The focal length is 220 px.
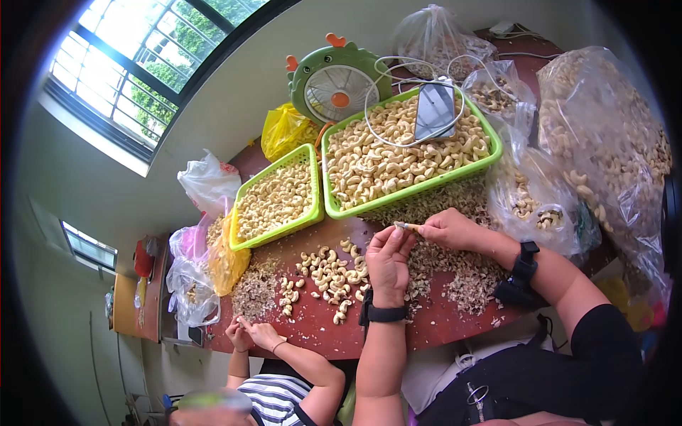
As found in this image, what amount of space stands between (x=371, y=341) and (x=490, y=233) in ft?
0.813

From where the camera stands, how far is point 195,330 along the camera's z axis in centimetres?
73.8

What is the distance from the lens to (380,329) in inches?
12.29

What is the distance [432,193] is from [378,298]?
0.720ft

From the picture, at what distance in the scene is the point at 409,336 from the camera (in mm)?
341

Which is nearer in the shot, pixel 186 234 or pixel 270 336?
pixel 270 336

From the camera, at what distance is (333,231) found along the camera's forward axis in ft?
1.690

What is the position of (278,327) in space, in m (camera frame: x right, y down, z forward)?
(-0.174, 0.264, 0.489)

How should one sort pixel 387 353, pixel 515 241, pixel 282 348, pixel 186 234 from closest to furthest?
pixel 515 241 < pixel 387 353 < pixel 282 348 < pixel 186 234

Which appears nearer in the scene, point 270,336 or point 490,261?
point 490,261

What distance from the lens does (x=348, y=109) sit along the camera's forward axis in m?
0.552

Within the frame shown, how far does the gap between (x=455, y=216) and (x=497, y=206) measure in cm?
7.1

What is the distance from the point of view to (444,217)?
30.9 centimetres

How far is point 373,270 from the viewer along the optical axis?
33.8cm

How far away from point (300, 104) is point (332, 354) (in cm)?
60.0

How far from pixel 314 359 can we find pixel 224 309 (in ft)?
1.408

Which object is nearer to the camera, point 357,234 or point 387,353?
point 387,353

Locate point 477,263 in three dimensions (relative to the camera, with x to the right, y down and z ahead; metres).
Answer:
(0.219, 0.067, 0.316)

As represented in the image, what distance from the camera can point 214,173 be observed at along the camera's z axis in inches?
30.40

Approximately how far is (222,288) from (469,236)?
0.678 meters

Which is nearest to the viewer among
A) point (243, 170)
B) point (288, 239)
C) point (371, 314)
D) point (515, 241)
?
point (515, 241)

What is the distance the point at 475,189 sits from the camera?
1.107 feet

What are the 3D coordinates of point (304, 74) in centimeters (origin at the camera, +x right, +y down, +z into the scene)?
(-10.0, -34.7, 41.7)
